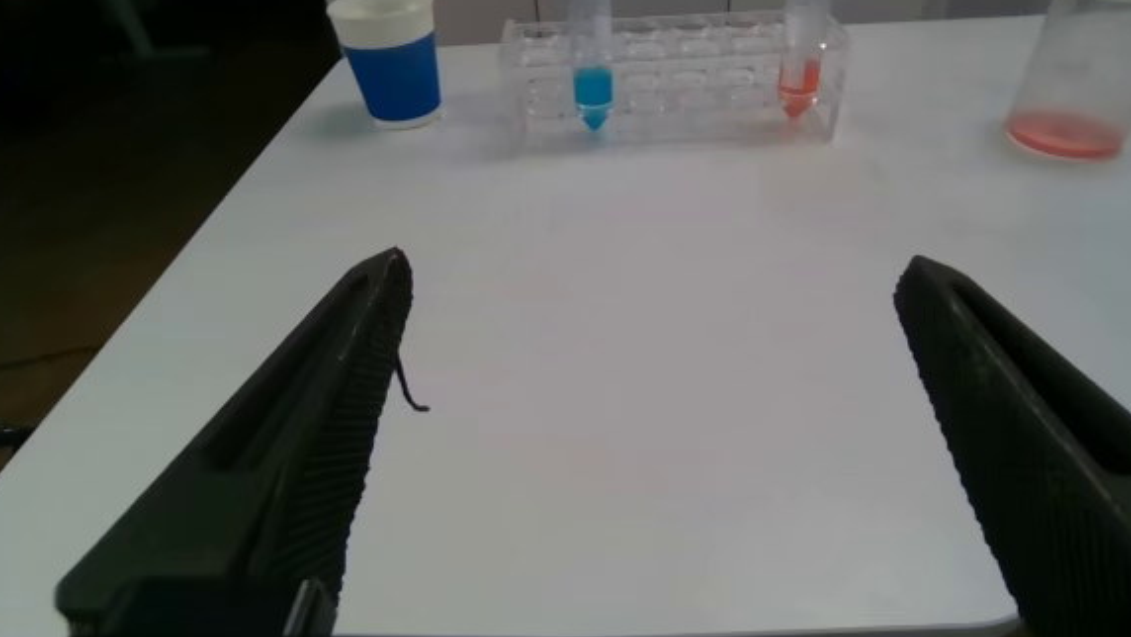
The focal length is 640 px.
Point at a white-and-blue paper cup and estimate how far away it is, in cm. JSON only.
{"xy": [382, 18], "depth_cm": 45.3}
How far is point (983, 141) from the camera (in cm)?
45.5
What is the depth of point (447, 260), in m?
0.378
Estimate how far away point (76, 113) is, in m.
2.463
